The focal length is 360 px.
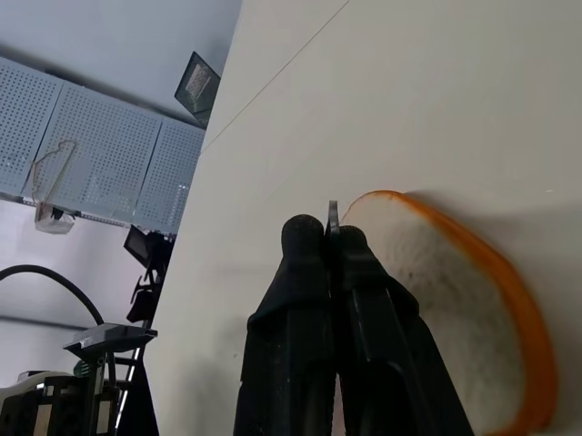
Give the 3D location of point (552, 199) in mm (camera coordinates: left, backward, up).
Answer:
(-70, -93, 5)

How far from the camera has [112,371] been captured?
239 mm

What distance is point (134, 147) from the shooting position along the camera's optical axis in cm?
139.4

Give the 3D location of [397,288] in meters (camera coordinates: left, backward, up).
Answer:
(-0.022, -0.070, -0.014)

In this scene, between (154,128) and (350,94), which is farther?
(154,128)

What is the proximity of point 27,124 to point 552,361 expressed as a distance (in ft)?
5.17

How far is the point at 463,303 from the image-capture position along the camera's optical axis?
10.2 cm

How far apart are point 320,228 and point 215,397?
0.747 ft

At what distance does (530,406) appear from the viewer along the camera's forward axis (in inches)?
3.31

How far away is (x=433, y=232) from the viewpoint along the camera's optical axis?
11.8cm

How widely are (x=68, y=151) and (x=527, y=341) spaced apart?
152.2 cm

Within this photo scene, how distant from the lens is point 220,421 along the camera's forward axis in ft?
0.81

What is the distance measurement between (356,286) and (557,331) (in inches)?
2.18

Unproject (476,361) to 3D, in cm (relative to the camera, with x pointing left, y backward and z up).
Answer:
(-5.1, -9.5, -3.9)

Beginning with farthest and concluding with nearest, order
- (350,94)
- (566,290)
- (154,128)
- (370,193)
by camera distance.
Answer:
1. (154,128)
2. (350,94)
3. (370,193)
4. (566,290)

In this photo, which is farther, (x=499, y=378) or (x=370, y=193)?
(x=370, y=193)

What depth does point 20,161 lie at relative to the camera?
1248 millimetres

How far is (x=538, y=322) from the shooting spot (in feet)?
0.29

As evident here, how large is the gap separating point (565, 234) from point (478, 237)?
0.02 m

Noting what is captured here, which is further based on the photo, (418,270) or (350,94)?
(350,94)

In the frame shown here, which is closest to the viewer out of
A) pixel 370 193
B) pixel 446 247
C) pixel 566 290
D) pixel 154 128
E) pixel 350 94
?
pixel 566 290

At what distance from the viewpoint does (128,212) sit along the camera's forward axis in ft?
4.55

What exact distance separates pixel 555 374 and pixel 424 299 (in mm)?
38
